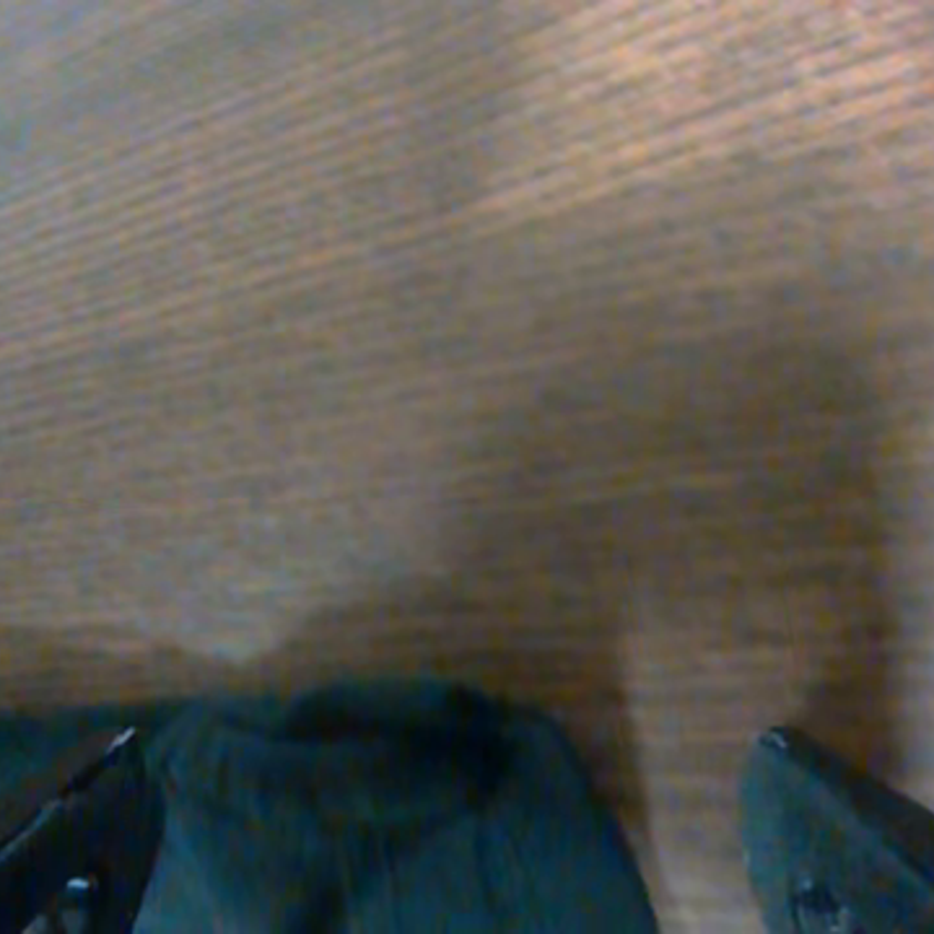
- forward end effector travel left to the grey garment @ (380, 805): 1.0cm
